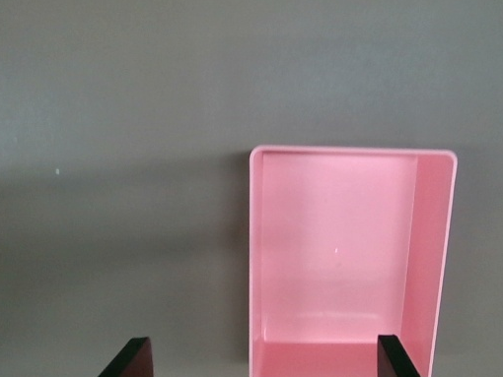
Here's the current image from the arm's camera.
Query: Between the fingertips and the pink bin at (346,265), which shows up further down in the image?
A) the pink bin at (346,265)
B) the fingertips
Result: B
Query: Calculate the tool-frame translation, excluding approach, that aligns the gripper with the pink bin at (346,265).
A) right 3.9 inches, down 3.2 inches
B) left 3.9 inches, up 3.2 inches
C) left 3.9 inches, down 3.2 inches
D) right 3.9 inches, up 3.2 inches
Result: A
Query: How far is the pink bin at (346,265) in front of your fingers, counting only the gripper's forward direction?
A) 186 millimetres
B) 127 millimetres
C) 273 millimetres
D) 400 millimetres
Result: D
